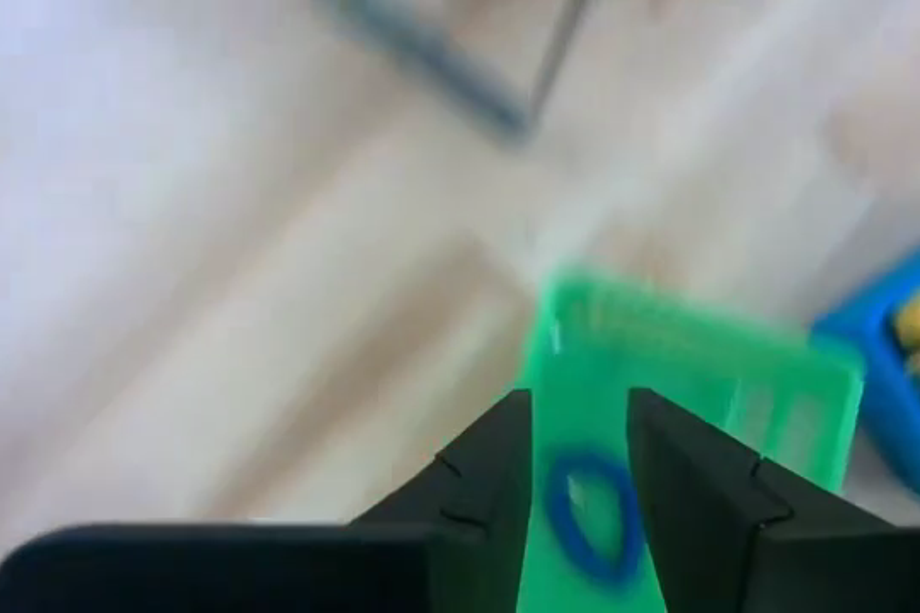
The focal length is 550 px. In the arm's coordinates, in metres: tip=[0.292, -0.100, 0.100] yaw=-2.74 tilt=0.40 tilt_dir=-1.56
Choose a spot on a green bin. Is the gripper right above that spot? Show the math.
Green bin: pixel (699, 392)
Going straight down, the gripper lands at: (514, 365)
Error right in the picture ~ 0.074 m
Error up in the picture ~ -0.012 m
Picture right, in the arm's axes = (cos(yaw), sin(yaw)) = (cos(-2.74), sin(-2.74)) = (-0.920, -0.391)
Picture up, in the arm's axes = (-sin(yaw), cos(yaw)) = (0.391, -0.920)
Move = error right * picture right + error up * picture up = 0.074 * (-0.920, -0.391) + (-0.012) * (0.391, -0.920) = (-0.073, -0.018) m
Target = tip + move = (0.292, -0.100) + (-0.073, -0.018) = (0.219, -0.118) m
Distance to move = sqrt((-0.073)**2 + (-0.018)**2) = 0.075 m
Lined up (within 0.02 m)? 0.075 >= 0.02, so no
